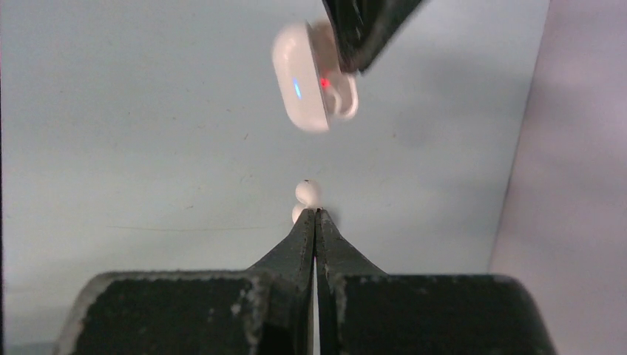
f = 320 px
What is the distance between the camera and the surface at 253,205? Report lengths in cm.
41.7 cm
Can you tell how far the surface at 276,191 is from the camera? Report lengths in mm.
424 mm
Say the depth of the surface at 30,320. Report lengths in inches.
14.1 in
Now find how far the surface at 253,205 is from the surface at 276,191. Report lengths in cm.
3.5 cm
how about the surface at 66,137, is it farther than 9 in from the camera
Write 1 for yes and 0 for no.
1
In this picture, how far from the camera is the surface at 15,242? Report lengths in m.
0.340 m
